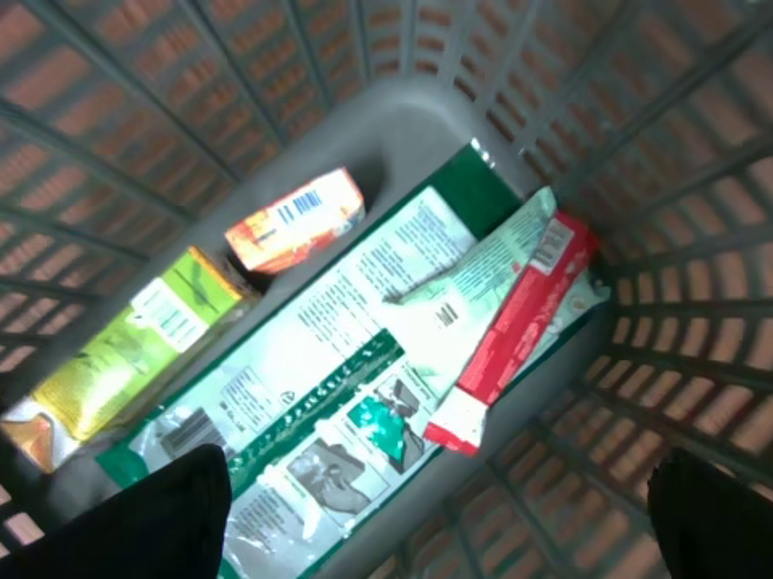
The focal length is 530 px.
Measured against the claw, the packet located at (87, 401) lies left.
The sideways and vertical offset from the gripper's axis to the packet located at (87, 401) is 177 millimetres left and 95 millimetres down.
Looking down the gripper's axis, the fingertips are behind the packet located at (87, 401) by 141 millimetres.
